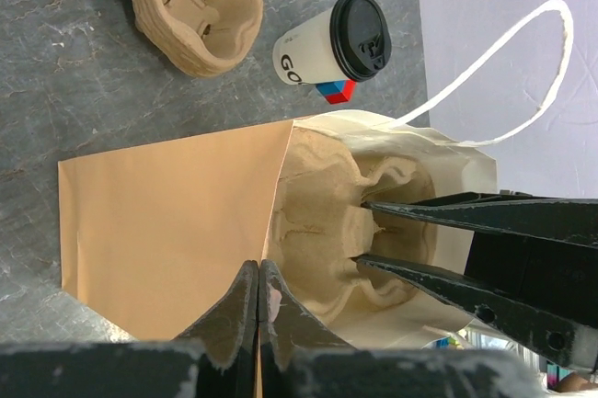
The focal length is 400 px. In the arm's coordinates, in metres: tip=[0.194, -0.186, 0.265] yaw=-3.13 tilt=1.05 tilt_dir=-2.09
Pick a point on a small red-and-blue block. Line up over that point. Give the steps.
Small red-and-blue block: pixel (336, 91)
Where the gripper would land: (186, 252)
Gap right in the picture ≈ 0.337 m
Gap up in the picture ≈ 0.173 m
Picture right, in the arm's axes = (cos(yaw), sin(yaw)) = (cos(-3.13), sin(-3.13)) = (-1.000, -0.012)
Picture up, in the arm's axes = (-sin(yaw), cos(yaw)) = (0.012, -1.000)
Move = gap right × picture right + gap up × picture up = 0.337 × (-1.000, -0.012) + 0.173 × (0.012, -1.000) = (-0.335, -0.177) m
Target = tip + move = (0.194, -0.186) + (-0.335, -0.177) = (-0.141, -0.363) m
Distance to move = √((-0.335)² + (-0.177)²) = 0.379 m
Lined up to begin with (within 0.02 m)? 0.379 ≥ 0.02, so no
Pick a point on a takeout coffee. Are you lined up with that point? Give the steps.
Takeout coffee: pixel (332, 42)
Where the gripper would land: (186, 252)
Gap right in the picture ≈ 0.228 m
Gap up in the picture ≈ 0.186 m
Picture right, in the arm's axes = (cos(yaw), sin(yaw)) = (cos(-3.13), sin(-3.13)) = (-1.000, -0.012)
Picture up, in the arm's axes = (-sin(yaw), cos(yaw)) = (0.012, -1.000)
Move = gap right × picture right + gap up × picture up = 0.228 × (-1.000, -0.012) + 0.186 × (0.012, -1.000) = (-0.226, -0.189) m
Target = tip + move = (0.194, -0.186) + (-0.226, -0.189) = (-0.032, -0.375) m
Distance to move = √((-0.226)² + (-0.189)²) = 0.295 m
Lined up (within 0.02 m)? 0.295 ≥ 0.02, so no
